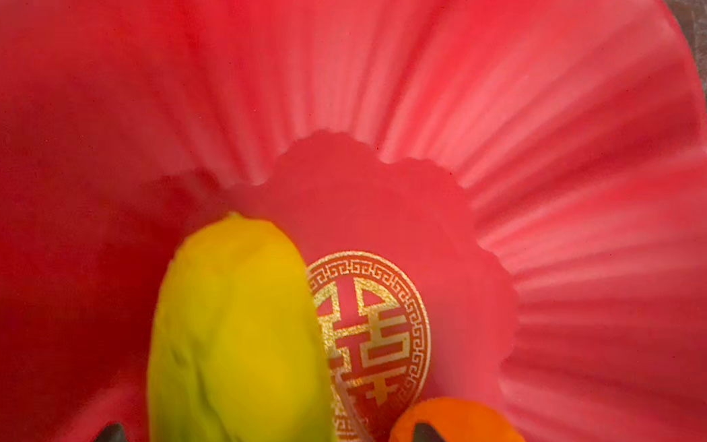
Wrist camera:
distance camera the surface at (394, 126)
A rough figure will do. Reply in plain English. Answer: The camera is separated from the surface at (394, 126) by 17 centimeters.
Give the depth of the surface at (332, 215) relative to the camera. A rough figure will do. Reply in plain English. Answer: From the viewpoint of this photo, the surface at (332, 215) is 16 centimeters away.
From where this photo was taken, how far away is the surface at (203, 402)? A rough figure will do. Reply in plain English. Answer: The depth of the surface at (203, 402) is 9 centimeters.
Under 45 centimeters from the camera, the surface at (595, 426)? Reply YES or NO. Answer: YES
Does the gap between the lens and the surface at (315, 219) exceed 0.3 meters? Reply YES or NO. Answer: NO
